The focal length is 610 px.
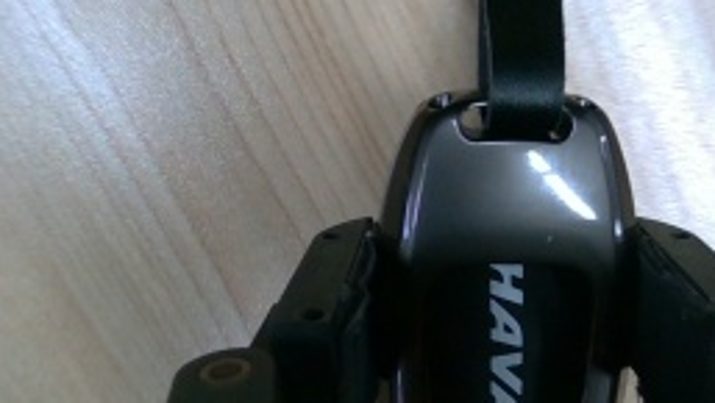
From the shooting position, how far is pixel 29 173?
124 mm

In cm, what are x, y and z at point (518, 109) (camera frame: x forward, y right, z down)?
(7.5, 2.1, -1.2)

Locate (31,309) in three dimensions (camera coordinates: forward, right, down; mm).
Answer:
(130, -64, 22)

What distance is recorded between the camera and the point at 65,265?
4.99 inches

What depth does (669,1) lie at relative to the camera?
0.100 metres

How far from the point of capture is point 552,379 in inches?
3.23

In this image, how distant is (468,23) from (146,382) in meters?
0.096

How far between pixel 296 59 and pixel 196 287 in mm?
48

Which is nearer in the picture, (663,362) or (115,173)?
(663,362)

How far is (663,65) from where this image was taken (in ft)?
0.334

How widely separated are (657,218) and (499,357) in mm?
48

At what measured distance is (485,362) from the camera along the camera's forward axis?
3.29 inches

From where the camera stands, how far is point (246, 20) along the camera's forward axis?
0.112 meters

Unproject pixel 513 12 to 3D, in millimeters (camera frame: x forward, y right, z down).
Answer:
(73, 19, -23)

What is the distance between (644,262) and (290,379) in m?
0.049

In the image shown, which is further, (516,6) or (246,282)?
(246,282)

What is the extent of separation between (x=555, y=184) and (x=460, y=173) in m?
0.013

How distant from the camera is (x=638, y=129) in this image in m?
0.105

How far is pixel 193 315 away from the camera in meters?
0.125

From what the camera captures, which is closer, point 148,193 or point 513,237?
point 513,237

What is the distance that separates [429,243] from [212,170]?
5.3cm
